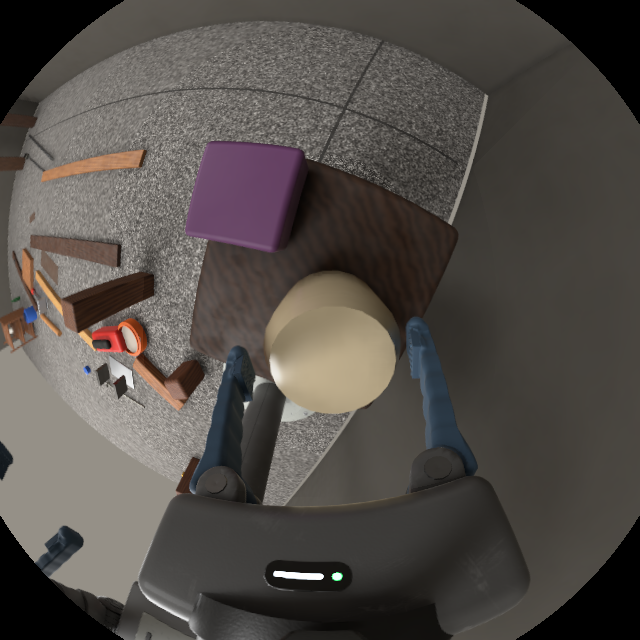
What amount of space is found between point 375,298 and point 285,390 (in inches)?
3.74

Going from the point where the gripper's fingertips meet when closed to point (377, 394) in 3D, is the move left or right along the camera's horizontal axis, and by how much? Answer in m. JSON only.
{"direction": "right", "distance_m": 0.038}

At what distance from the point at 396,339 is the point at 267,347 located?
94 millimetres

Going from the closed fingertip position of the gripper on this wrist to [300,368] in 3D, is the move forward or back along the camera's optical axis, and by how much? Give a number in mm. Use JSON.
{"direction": "back", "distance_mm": 19}

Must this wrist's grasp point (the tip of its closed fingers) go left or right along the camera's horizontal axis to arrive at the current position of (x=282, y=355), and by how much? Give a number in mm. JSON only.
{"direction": "left", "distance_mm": 32}

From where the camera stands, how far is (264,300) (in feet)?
0.77

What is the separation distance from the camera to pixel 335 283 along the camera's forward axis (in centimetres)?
15.8

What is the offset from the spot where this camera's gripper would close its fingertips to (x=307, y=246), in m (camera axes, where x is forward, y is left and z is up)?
(0.038, 0.018, 0.095)

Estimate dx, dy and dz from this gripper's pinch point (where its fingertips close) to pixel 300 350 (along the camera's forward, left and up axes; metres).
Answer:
(-0.024, 0.019, 0.003)

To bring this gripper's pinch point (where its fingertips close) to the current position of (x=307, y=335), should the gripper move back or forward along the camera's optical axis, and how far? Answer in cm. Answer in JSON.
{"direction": "back", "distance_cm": 2.8}

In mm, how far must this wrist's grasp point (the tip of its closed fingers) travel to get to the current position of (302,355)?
29

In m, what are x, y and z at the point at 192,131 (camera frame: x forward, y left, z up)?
(0.676, 0.599, 0.886)

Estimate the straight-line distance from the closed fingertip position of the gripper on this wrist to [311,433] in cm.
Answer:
125.4

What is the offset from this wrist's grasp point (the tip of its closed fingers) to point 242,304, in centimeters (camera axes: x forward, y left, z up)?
(6.0, 9.0, 4.0)

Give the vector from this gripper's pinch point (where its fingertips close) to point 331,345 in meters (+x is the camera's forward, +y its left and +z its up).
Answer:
(-0.026, -0.002, 0.006)

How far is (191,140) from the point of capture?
27.32 inches

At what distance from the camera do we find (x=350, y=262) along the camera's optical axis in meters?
0.22

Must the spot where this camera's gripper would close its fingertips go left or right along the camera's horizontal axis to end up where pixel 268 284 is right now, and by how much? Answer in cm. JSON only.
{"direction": "left", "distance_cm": 5.9}

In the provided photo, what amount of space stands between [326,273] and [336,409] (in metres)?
0.12

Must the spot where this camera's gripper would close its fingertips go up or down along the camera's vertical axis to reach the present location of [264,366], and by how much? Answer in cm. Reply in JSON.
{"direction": "down", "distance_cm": 3.3}
